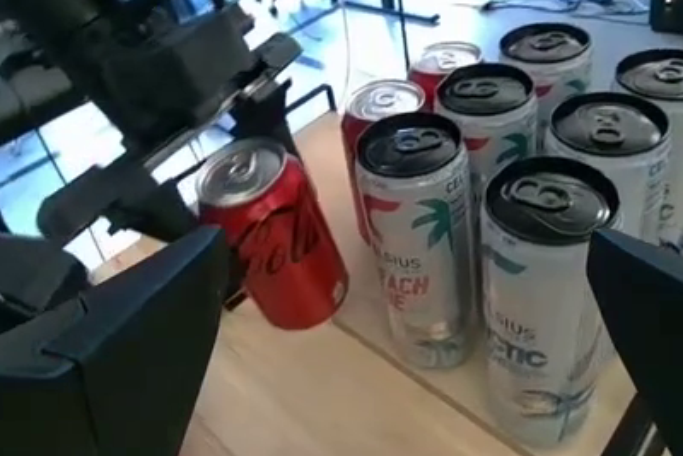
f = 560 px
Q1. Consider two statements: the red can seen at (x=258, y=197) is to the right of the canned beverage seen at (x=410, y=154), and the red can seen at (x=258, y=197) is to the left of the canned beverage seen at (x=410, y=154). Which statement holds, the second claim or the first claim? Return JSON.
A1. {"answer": "the second claim"}

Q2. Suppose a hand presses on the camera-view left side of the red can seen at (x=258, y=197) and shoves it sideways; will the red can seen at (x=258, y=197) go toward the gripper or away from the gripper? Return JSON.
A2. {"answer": "toward the gripper"}

